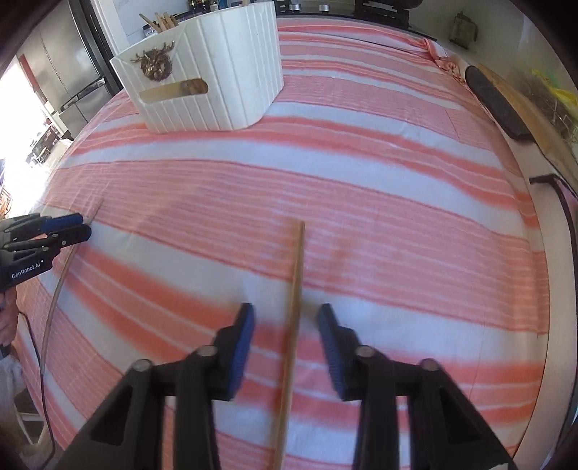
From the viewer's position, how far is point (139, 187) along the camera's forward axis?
17.9 cm

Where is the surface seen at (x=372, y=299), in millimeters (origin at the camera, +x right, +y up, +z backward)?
(52, -29, -124)

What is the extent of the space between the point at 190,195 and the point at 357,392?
0.173 metres

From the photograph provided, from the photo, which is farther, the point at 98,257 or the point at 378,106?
the point at 378,106

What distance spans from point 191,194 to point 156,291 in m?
0.081

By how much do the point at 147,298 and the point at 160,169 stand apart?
12.6 cm

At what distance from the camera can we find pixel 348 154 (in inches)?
6.60

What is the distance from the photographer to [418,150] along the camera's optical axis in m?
0.164

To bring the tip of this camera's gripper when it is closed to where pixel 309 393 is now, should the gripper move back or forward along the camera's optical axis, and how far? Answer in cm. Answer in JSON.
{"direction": "back", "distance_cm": 2.3}

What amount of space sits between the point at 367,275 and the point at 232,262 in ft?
0.280

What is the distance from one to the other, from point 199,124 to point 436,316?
0.866 ft

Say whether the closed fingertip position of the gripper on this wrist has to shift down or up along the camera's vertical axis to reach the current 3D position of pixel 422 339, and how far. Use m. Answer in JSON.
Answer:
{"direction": "down", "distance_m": 0.019}

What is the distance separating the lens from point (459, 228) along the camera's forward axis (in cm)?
13.3

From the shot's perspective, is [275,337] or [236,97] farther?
[236,97]

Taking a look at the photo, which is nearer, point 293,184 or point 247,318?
point 247,318

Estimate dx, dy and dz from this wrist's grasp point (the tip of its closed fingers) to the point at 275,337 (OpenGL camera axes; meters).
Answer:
(-0.006, -0.013, 0.008)

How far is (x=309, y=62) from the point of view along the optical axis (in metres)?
0.256

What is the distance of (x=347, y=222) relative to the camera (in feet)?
0.474

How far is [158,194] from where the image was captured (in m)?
0.171

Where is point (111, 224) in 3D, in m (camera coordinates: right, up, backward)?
(-0.168, 0.025, -0.166)

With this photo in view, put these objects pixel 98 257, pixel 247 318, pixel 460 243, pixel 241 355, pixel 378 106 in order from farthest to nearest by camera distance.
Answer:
pixel 378 106 > pixel 98 257 > pixel 460 243 > pixel 247 318 > pixel 241 355

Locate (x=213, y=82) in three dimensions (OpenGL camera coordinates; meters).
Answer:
(-0.060, 0.141, -0.140)

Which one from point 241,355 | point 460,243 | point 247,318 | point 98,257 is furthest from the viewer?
point 98,257

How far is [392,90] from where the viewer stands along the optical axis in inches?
8.26

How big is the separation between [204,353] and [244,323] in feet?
0.086

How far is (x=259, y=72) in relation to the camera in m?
0.157

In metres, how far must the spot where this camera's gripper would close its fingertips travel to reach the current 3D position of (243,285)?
0.031
